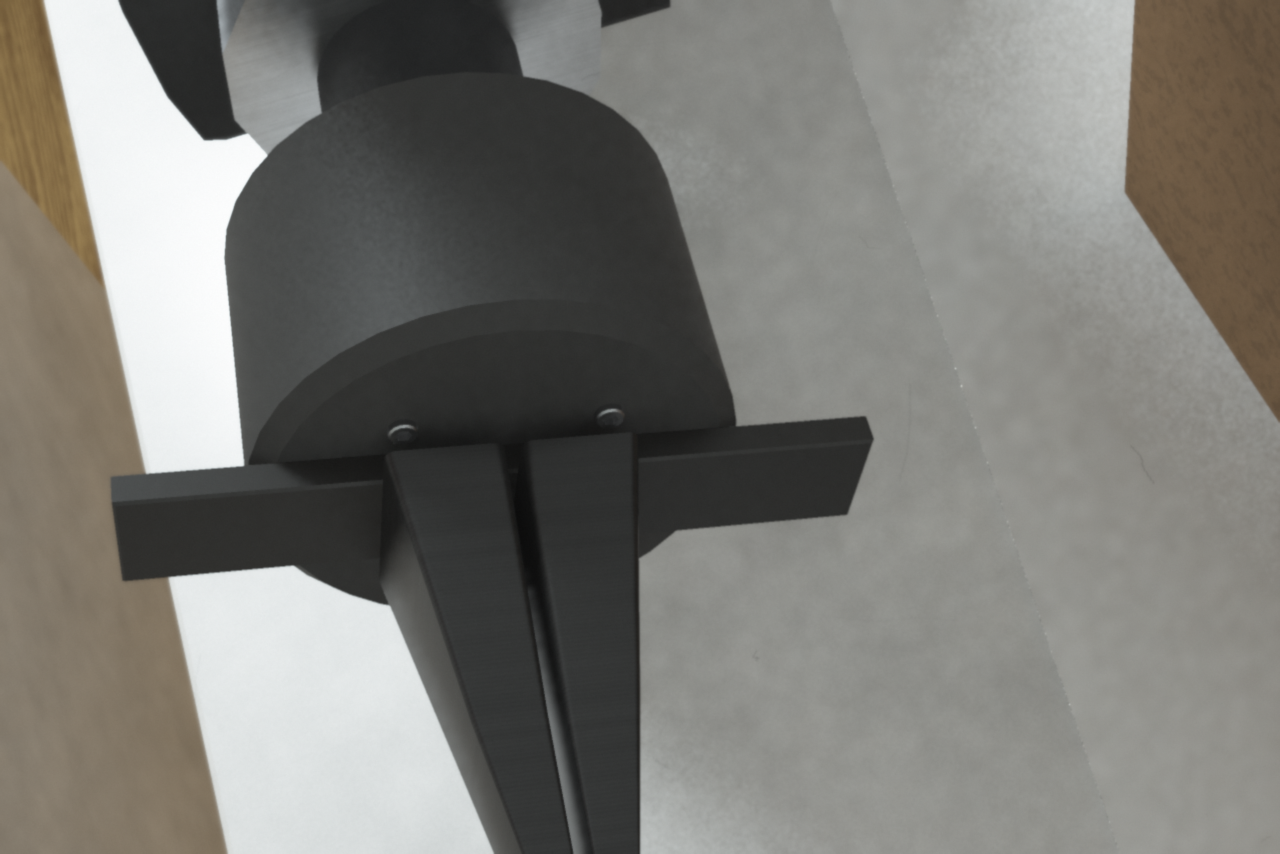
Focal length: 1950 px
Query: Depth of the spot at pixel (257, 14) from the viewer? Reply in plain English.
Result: Relative to the camera, the spot at pixel (257, 14) sits at a depth of 37.5 centimetres.
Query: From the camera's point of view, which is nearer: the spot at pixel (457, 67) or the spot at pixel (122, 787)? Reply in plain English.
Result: Comparing how far the spot at pixel (457, 67) and the spot at pixel (122, 787) are from the camera, the nearer is the spot at pixel (457, 67).
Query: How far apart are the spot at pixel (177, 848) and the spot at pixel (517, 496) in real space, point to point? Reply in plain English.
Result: The direct distance between the spot at pixel (177, 848) and the spot at pixel (517, 496) works out to 76.6 centimetres.
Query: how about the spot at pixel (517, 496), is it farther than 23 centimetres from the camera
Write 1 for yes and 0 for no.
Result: 1
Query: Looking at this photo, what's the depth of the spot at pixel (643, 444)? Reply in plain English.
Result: The distance between the camera and the spot at pixel (643, 444) comes out to 32.4 centimetres.
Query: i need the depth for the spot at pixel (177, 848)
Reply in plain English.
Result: From the lens, the spot at pixel (177, 848) is about 102.2 centimetres away.
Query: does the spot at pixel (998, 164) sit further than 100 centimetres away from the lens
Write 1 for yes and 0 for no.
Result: 0
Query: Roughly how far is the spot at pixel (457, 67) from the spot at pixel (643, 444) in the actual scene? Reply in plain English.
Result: The distance separating the spot at pixel (457, 67) and the spot at pixel (643, 444) is roughly 8.8 centimetres.
